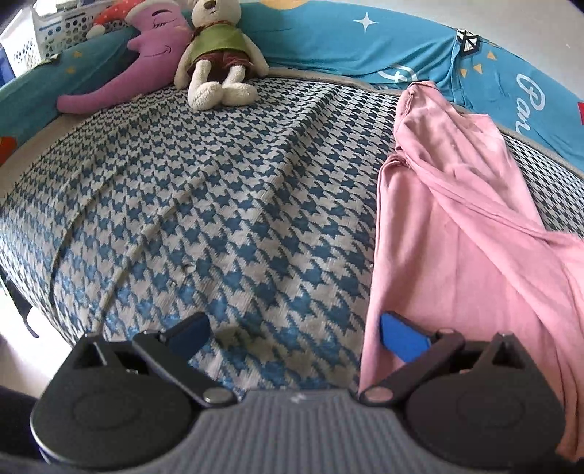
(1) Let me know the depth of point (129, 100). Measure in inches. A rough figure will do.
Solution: 15 inches
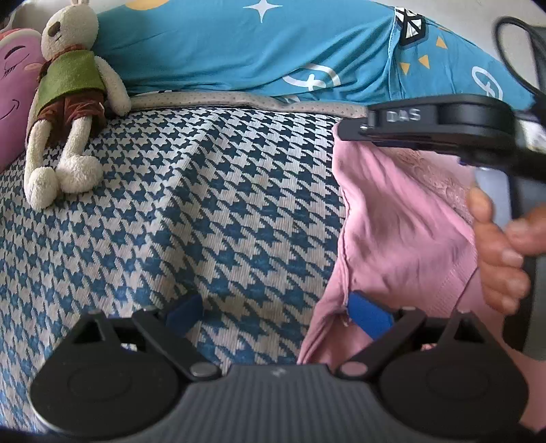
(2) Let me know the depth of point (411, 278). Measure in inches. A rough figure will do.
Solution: 6 inches
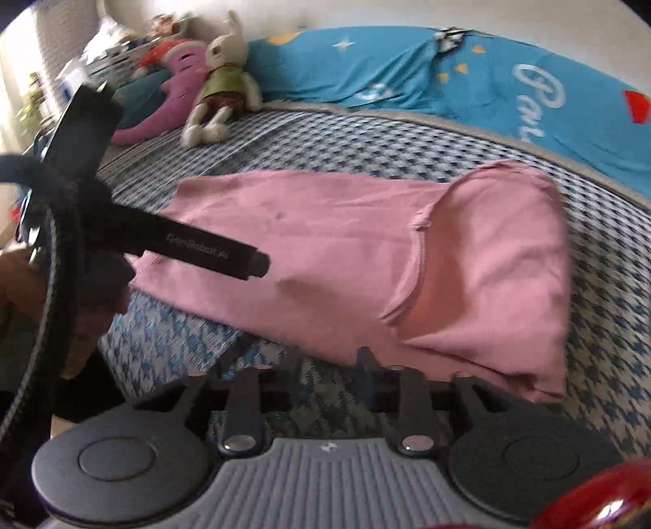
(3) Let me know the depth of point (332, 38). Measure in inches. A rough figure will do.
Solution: 18 inches
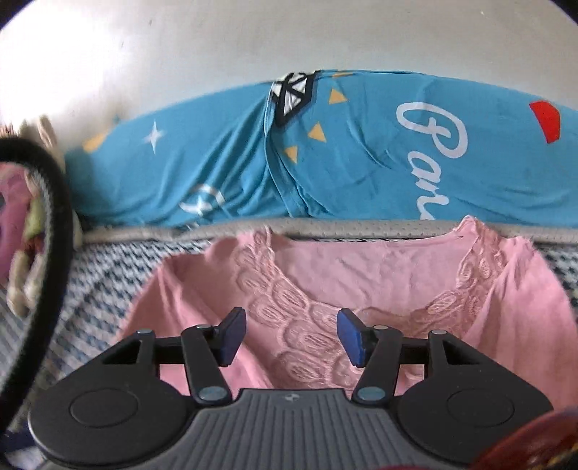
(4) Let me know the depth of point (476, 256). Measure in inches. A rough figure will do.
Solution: 8 inches
